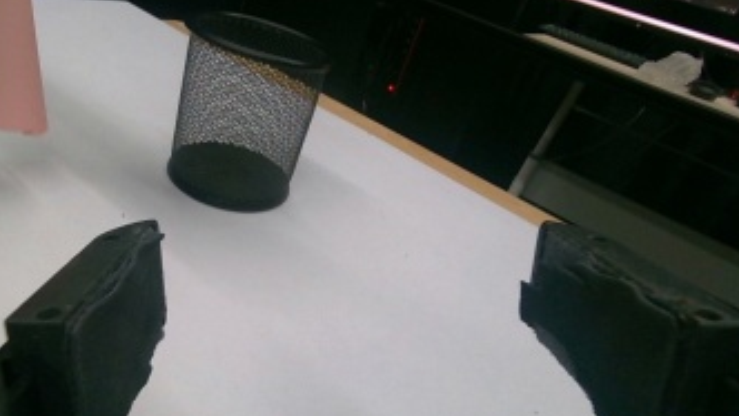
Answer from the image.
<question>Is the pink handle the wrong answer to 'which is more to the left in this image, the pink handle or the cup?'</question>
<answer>no</answer>
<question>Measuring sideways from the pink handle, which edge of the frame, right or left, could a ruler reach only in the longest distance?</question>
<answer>right</answer>
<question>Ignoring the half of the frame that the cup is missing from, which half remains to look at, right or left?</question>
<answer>left</answer>
